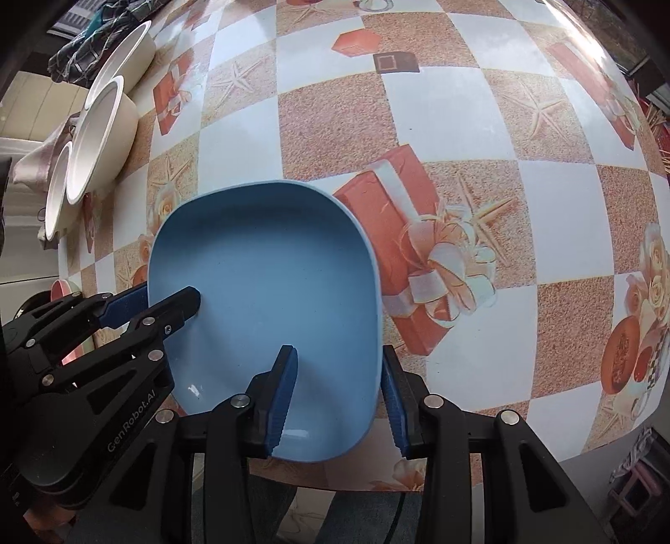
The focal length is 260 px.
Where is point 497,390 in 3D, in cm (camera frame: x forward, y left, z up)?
(13.2, -10.2, -6.7)

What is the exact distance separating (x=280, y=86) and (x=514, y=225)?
7.27 inches

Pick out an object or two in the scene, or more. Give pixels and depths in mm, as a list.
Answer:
- blue square-ish plate (268, 272): 132 mm

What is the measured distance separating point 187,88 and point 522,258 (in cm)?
32.0

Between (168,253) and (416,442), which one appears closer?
(416,442)

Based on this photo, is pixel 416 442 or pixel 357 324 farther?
pixel 357 324

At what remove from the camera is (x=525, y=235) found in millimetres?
119

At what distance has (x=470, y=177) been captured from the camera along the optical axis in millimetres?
124

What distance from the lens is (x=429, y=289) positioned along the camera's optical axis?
0.452 ft

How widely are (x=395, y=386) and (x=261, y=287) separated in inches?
3.34

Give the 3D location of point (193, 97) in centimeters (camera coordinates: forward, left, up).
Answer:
(16.8, 13.7, 17.9)

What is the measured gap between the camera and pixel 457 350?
5.39 inches

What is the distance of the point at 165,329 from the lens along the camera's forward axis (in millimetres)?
107

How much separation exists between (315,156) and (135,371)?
0.15m

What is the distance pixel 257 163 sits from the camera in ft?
0.52

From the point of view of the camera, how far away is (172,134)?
6.98 inches

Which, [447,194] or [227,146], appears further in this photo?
[227,146]

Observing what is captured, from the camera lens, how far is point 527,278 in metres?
0.12
